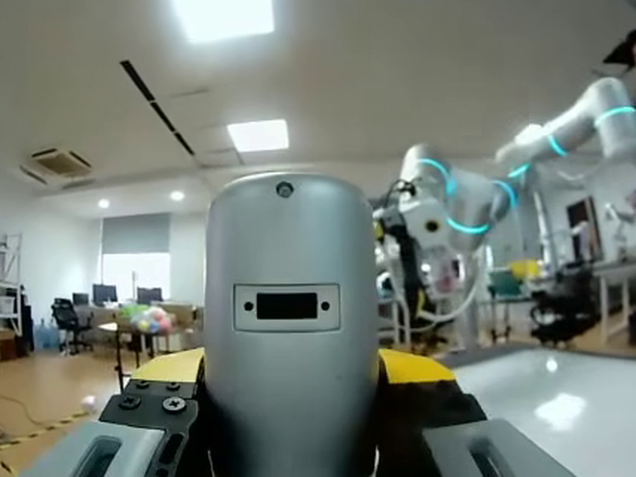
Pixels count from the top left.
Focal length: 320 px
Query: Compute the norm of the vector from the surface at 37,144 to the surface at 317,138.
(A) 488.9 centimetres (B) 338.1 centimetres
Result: B
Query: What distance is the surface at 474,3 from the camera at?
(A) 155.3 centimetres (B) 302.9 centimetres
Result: A
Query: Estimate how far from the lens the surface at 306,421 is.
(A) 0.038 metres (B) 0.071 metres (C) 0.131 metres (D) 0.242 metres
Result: B
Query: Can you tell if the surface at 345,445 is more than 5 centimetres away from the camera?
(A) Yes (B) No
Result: A
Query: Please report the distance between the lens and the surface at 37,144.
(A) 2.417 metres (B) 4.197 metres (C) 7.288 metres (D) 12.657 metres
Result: A
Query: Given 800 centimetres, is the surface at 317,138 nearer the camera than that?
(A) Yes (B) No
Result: A
